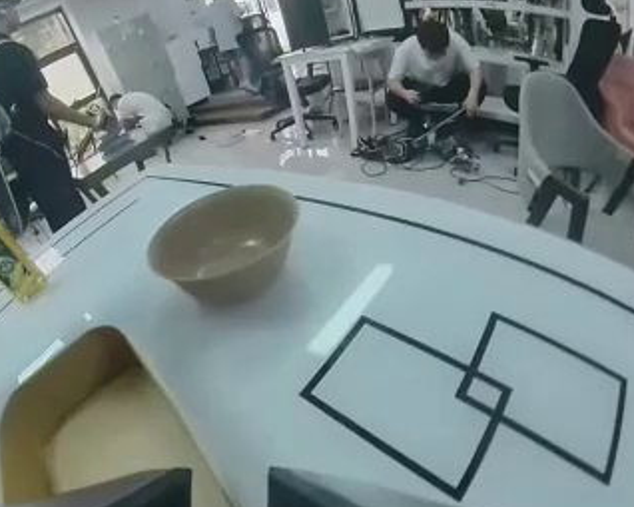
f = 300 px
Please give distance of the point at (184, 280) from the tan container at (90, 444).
My estimate is 131 mm.
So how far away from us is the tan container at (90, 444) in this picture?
132 mm.
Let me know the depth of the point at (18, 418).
Its depth is about 112 mm.
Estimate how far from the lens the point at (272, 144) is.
Roughly 2898 mm.
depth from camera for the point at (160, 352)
192 mm.
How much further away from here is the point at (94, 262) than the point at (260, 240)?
Depth difference is 46 mm.
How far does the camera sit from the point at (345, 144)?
Its depth is about 2581 mm.
